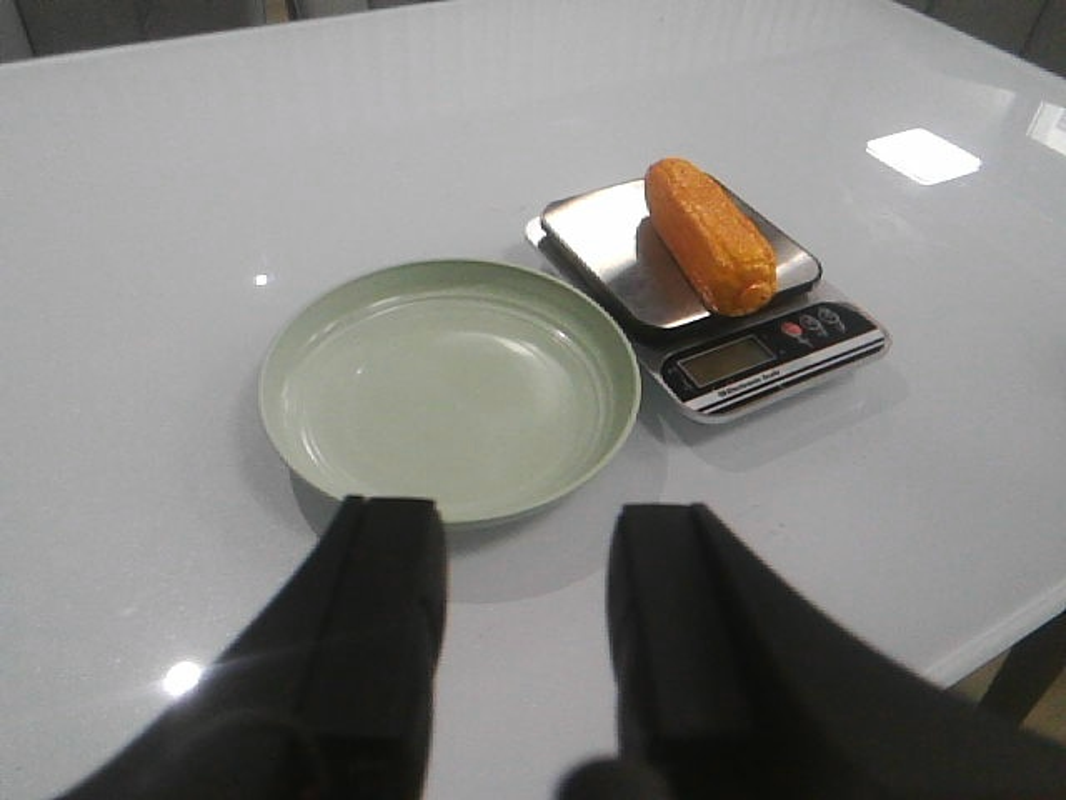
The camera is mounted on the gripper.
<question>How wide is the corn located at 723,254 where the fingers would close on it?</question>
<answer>The real-world width of the corn located at 723,254 is close to 44 mm.</answer>
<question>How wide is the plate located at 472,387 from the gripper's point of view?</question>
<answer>The span of the plate located at 472,387 from edge to edge is 195 mm.</answer>
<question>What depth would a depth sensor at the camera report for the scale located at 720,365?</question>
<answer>From the viewpoint of this photo, the scale located at 720,365 is 453 mm away.</answer>
